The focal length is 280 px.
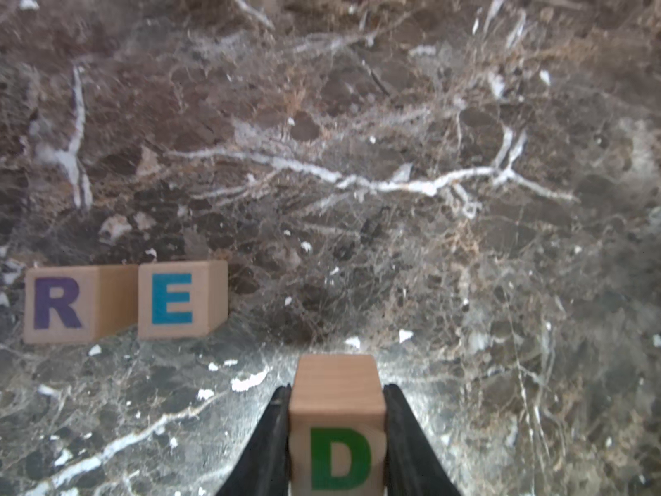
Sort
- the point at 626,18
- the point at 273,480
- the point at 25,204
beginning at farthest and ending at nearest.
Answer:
the point at 626,18, the point at 25,204, the point at 273,480

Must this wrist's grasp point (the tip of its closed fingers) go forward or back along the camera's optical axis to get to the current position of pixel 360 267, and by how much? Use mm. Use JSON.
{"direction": "forward", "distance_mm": 55}

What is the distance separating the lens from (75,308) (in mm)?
116

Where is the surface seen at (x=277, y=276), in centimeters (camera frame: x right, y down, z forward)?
(-2.8, 1.4, 14.9)

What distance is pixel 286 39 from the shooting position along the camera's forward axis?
0.152 m

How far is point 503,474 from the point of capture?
154mm

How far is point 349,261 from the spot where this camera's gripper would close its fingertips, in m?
0.070

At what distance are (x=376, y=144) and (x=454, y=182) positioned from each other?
4.9 centimetres

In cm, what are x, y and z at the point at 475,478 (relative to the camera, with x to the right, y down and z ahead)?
(7.9, 11.6, 15.3)

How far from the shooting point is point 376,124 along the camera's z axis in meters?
0.154

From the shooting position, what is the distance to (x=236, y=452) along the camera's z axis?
0.479ft

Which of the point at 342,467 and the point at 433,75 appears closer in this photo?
the point at 342,467

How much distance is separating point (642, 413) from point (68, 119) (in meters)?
0.350

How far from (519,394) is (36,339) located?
0.233 metres

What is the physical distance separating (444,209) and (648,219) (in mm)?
124

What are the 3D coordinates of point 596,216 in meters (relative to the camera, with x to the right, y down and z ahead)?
(0.155, -0.017, 0.161)

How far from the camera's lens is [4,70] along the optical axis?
0.468 feet

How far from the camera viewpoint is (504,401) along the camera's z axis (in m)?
0.155

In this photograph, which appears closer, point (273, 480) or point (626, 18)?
point (273, 480)

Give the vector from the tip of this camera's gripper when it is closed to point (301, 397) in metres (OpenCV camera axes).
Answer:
(-0.008, -0.009, -0.018)

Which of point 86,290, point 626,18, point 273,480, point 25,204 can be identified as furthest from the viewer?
point 626,18

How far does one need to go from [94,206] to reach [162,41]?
9.1 centimetres

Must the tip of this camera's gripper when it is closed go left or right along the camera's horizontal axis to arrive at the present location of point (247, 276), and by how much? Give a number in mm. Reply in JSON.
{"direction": "left", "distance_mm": 44}

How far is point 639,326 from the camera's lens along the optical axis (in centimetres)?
16.1

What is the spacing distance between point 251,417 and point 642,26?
1.024ft

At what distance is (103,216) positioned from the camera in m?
0.144

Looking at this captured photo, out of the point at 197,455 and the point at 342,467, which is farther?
the point at 197,455
